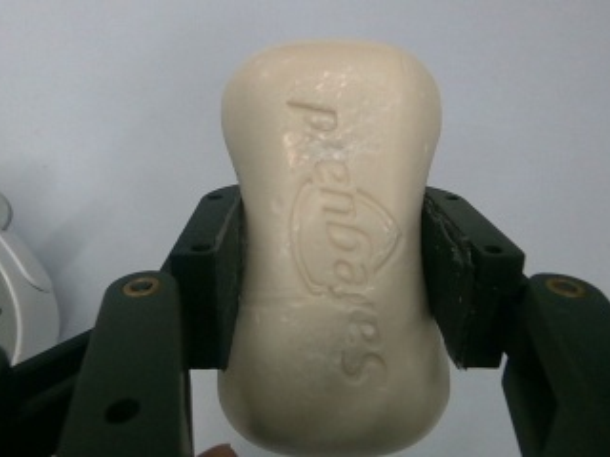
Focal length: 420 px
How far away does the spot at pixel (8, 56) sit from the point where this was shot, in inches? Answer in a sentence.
It's 9.4 inches away.
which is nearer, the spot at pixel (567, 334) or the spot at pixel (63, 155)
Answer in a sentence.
The spot at pixel (567, 334) is in front.
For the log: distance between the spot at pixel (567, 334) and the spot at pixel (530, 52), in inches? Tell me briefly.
About 8.7 inches.
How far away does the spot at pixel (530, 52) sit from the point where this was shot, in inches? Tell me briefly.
About 9.1 inches.
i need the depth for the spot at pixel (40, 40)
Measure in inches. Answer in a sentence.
The depth is 9.5 inches.
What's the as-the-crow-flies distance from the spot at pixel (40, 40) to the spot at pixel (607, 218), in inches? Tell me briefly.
~13.0 inches
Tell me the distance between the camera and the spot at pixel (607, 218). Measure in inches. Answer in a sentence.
Its depth is about 8.3 inches.
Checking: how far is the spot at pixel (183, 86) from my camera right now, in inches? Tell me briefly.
9.2 inches or so.
